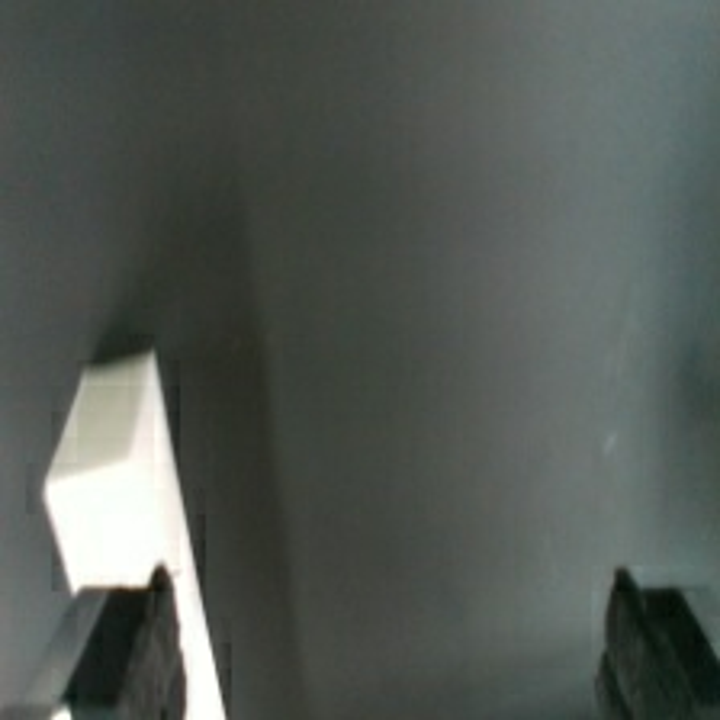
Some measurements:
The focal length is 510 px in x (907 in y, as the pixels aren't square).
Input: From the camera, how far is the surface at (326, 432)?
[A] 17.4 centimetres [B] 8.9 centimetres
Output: A
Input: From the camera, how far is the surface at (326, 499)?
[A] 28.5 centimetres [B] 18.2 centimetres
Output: B
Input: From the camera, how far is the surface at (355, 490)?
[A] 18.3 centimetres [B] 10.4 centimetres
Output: A
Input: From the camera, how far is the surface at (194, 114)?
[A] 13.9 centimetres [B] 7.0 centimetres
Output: A
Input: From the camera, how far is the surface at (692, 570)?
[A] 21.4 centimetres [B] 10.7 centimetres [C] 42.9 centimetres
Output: A
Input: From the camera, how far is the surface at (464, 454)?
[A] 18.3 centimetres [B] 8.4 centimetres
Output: A
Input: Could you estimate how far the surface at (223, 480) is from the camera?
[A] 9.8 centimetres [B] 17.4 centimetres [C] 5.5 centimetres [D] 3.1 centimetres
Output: B
